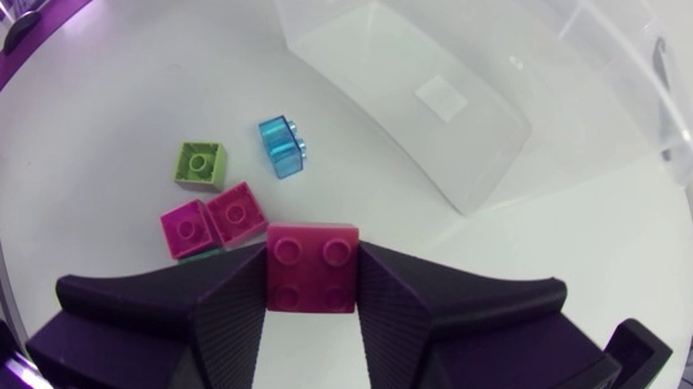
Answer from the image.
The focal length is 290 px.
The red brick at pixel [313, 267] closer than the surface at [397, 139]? Yes
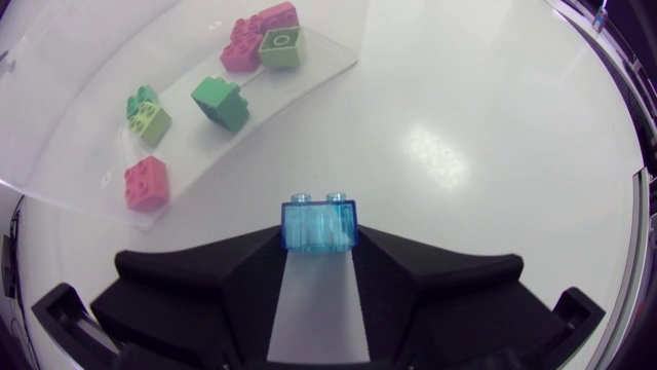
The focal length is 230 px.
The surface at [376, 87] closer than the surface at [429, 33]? Yes
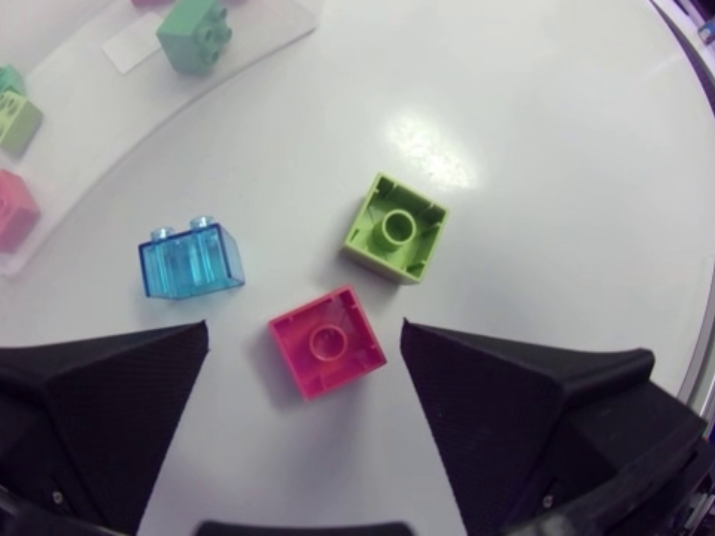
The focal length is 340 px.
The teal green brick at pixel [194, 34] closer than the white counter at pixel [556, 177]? Yes
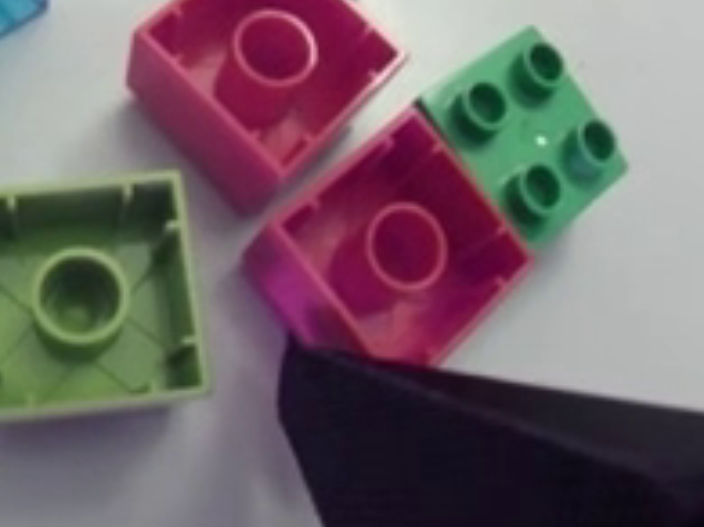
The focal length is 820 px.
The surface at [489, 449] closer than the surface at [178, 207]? Yes
